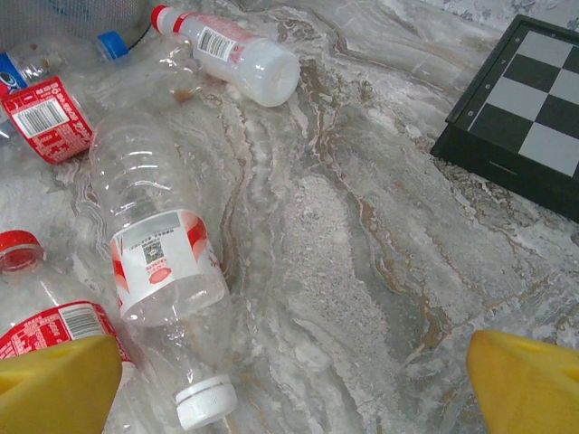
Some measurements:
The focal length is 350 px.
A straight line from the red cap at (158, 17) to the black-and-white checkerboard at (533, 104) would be 38.4cm long.
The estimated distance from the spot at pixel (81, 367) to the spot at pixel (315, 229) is 21.8cm.
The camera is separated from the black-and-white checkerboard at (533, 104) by 29.4cm.
